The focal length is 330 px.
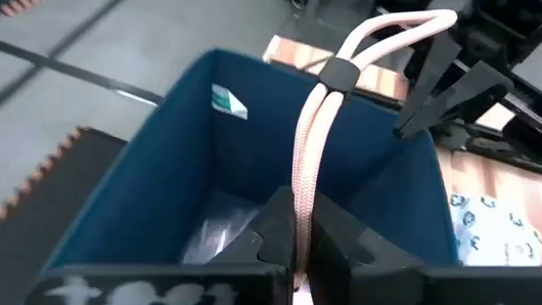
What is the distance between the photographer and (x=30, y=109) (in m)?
1.752

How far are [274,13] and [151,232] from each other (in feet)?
7.996

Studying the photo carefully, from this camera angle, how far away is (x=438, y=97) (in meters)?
0.242

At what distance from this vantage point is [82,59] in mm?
1996

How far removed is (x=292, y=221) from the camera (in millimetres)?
80

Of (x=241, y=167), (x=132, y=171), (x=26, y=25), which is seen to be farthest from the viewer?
(x=26, y=25)

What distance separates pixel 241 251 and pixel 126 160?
0.228 m

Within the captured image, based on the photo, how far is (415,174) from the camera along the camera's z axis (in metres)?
0.355

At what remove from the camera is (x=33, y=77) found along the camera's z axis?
1.886 m

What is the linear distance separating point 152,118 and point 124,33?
223.5cm

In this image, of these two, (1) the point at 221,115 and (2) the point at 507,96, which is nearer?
(2) the point at 507,96

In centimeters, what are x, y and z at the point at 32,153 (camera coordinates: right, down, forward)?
(-116.7, 0.2, 160.1)

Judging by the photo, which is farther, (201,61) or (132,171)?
(201,61)

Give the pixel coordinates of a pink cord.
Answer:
[314,151]

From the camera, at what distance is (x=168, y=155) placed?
335 millimetres

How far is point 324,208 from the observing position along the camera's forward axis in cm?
8.7

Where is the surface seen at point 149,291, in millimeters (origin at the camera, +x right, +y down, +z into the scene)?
(-13, 15, 35)

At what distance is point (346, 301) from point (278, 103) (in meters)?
0.335
